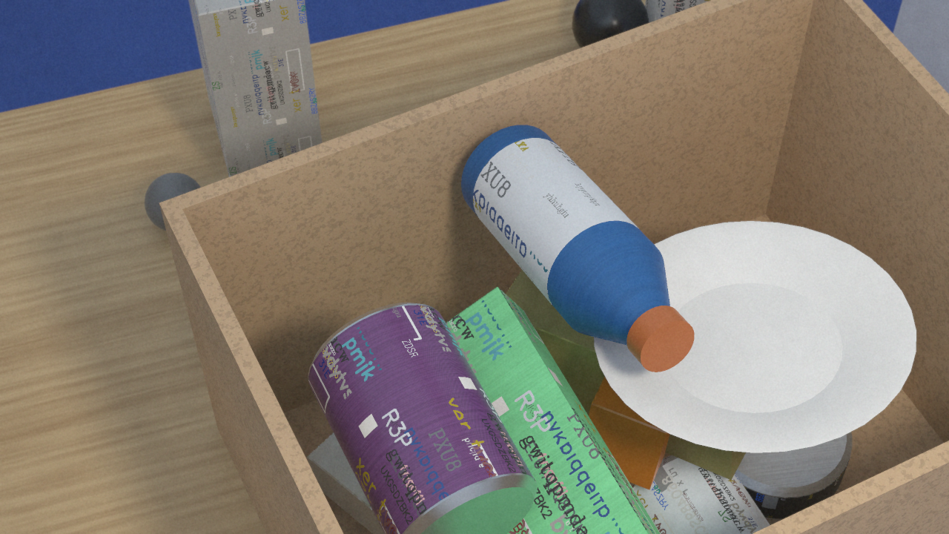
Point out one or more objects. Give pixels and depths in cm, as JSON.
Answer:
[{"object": "bottle", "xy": [575, 245], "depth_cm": 78.3}, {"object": "ball", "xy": [606, 19], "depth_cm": 112.1}]

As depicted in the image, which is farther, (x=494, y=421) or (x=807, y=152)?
(x=807, y=152)

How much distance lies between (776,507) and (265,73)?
41.1 centimetres

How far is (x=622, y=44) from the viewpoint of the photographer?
0.867 m

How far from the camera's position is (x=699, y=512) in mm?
858

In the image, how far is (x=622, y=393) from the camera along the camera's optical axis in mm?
784

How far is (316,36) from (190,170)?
1234 millimetres

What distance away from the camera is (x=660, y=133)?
3.100ft

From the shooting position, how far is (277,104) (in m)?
1.028

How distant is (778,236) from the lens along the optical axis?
2.805 ft

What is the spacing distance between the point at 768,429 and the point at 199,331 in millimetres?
308

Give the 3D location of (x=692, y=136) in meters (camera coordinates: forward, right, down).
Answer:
(0.962, 0.132, -0.079)

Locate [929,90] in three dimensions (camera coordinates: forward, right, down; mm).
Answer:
(845, 242, -94)

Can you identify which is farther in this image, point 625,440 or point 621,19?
point 621,19

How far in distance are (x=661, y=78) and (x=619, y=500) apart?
0.265m

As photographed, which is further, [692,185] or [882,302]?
[692,185]

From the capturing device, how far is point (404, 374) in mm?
744

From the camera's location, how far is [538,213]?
2.648 ft
